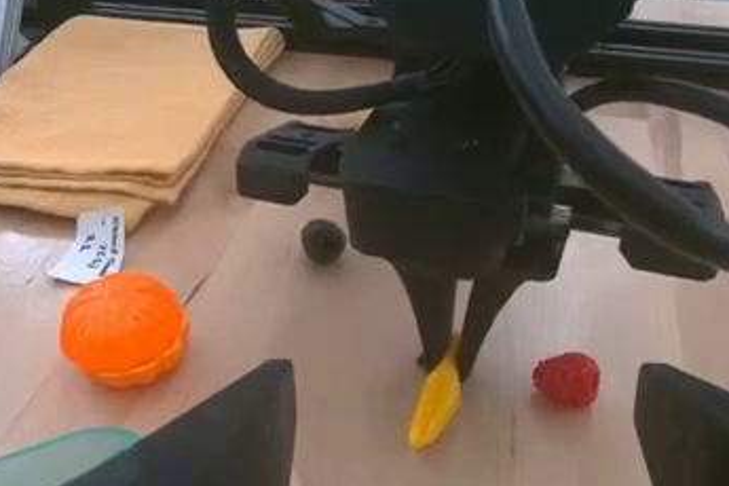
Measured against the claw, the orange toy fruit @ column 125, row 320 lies left.
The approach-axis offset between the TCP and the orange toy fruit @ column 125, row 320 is 0.168 m.
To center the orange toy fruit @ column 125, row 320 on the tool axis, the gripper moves 0.124 m left and 0.056 m down.
